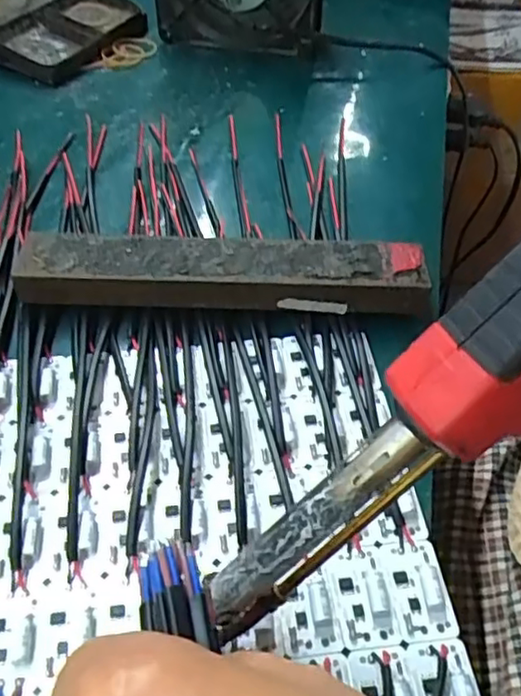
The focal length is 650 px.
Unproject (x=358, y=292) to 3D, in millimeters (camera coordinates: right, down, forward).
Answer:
(45, -25, 297)

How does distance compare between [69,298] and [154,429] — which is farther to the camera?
[69,298]

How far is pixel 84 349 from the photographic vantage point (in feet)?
0.969

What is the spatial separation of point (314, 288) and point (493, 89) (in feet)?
3.020

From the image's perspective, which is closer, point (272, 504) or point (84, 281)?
point (272, 504)

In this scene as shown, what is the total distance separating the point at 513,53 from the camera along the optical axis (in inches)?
44.96

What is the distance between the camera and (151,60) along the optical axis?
48.7 cm

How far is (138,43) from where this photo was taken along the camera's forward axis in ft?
1.649

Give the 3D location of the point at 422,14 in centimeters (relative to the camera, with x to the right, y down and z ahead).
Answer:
(13.6, -27.8, 54.3)

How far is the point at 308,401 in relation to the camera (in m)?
0.280

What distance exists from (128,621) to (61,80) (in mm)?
385

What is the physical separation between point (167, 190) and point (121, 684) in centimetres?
29.6

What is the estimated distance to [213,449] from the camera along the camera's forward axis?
26.2 cm

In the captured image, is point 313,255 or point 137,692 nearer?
point 137,692

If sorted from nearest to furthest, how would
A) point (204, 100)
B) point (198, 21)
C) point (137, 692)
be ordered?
1. point (137, 692)
2. point (204, 100)
3. point (198, 21)

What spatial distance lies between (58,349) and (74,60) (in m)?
0.272

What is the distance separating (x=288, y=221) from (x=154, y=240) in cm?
8.6

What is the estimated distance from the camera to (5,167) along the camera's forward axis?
391 millimetres

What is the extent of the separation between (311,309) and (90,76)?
0.915 ft

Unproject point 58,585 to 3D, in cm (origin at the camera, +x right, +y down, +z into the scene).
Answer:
(-7.0, 8.3, 22.5)

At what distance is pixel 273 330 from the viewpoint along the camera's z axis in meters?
0.303

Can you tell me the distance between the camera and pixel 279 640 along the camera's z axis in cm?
21.4

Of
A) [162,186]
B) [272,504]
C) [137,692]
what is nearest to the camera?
[137,692]
